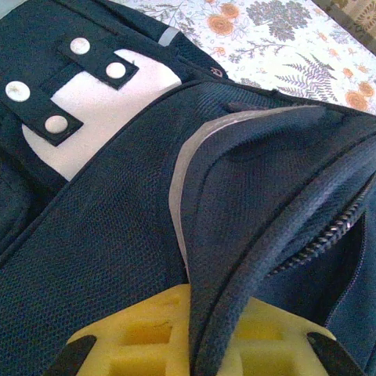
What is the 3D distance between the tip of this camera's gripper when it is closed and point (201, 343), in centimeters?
3.4

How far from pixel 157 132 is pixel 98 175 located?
0.125 ft

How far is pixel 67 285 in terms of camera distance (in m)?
0.131

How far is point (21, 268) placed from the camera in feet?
0.450

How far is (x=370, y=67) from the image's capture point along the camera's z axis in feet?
1.663

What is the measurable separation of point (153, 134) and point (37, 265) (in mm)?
84

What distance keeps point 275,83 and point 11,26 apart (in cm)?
32.4

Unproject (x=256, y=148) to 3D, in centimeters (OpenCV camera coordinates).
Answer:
(1.9, -1.1, 8.4)

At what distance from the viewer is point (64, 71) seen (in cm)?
22.0

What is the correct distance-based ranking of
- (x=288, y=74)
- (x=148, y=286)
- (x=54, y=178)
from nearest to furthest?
(x=148, y=286) < (x=54, y=178) < (x=288, y=74)

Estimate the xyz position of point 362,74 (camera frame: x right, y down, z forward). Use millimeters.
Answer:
(290, -187, 493)

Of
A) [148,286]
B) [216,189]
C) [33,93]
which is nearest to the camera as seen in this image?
[216,189]

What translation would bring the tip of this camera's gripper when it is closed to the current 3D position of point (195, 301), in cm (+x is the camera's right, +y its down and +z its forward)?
(-0.3, -1.0, -2.7)

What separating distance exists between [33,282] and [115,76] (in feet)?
0.487

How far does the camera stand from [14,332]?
0.125 m

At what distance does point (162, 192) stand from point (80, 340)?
8.4 centimetres

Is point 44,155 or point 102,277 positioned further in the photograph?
point 44,155

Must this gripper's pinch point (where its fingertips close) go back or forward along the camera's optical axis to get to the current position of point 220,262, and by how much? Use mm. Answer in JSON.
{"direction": "back", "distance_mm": 28}

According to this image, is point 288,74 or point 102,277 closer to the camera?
point 102,277

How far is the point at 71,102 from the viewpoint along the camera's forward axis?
0.210 m

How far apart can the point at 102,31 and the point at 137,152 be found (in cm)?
13.7

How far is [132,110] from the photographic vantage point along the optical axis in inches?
8.38

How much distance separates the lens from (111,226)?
141 millimetres

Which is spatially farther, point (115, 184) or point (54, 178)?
point (54, 178)

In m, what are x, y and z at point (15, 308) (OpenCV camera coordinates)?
(-0.072, 0.050, 0.129)

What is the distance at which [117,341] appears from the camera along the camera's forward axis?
64 mm

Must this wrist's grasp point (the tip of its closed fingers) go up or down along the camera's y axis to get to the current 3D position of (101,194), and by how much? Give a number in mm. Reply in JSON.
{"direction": "up", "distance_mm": 31}
